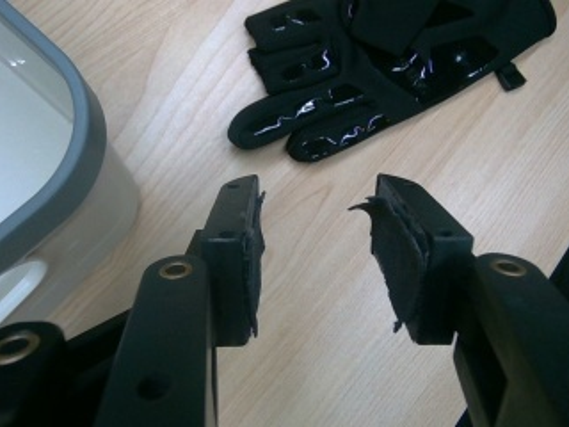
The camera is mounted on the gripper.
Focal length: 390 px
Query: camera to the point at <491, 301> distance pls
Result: 0.07 m
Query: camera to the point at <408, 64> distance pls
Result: 0.22 m
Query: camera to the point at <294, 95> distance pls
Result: 0.21 m
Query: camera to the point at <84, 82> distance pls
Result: 0.12 m
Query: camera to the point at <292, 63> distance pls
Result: 0.22 m
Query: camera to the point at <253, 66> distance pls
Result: 0.23 m
